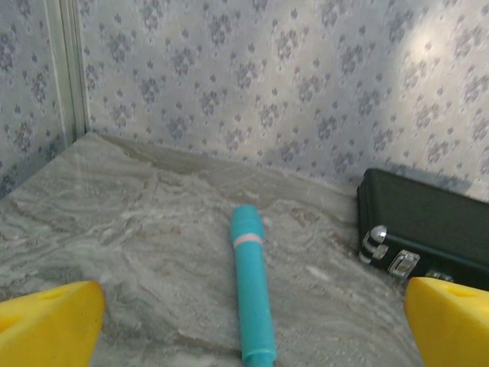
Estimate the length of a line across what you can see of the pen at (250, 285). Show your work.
Real size ≈ 3.3 cm
Opposite edges: (237, 287), (267, 284)
Size in the image = √((267 − 237)² + (287 − 284)²) = 30 px
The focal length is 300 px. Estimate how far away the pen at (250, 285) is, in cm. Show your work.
Depth = focal length × real size / size in the image = 300 × 3.3 / 30 = 33.0 cm
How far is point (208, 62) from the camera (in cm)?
53.3
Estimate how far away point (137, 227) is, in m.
0.405
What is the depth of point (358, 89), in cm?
54.1
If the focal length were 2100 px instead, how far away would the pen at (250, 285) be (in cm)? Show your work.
Depth = focal length × real size / size in the image = 2100 × 3.3 / 30 = 231.0 cm
